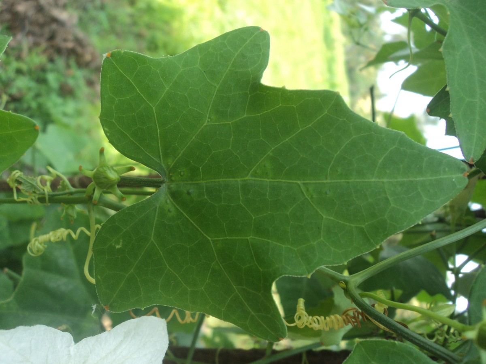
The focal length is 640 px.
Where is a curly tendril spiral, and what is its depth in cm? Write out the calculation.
Location: (53, 237)
Edge pixels: (27, 248), (98, 225)
Apparent size = √((98 - 27)² + (248 - 225)²) = 75 px
Real size ≈ 2.0 cm
Distance = focal length × real size / apparent size = 640 × 2.0 / 75 = 17.1 cm
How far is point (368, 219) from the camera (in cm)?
13.1
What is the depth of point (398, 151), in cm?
13.0
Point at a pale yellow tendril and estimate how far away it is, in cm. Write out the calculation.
Location: (333, 319)
Edge pixels: (284, 320), (386, 313)
Apparent size = √((386 - 284)² + (320 - 313)²) = 102 px
Real size ≈ 2.5 cm
Distance = focal length × real size / apparent size = 640 × 2.5 / 102 = 15.7 cm
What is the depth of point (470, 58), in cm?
14.9
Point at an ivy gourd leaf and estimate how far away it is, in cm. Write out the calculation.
Location: (248, 181)
Edge pixels: (116, 213), (466, 181)
Apparent size = √((466 - 116)² + (213 - 181)²) = 351 px
Real size ≈ 7.6 cm
Distance = focal length × real size / apparent size = 640 × 7.6 / 351 = 13.9 cm
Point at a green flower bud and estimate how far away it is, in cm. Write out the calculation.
Location: (104, 178)
Edge pixels: (88, 195), (128, 166)
Apparent size = √((128 - 88)² + (195 - 166)²) = 49 px
Real size ≈ 1.2 cm
Distance = focal length × real size / apparent size = 640 × 1.2 / 49 = 15.7 cm
